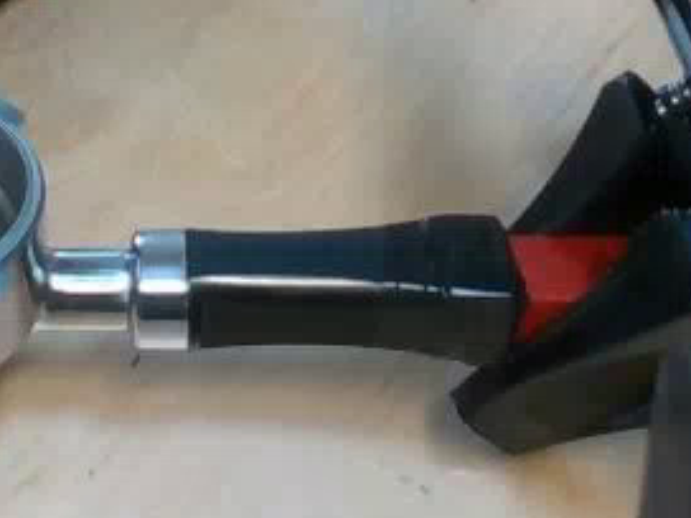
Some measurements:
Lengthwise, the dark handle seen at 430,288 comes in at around 0.07 metres.
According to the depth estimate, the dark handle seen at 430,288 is 0.32 metres from the camera.
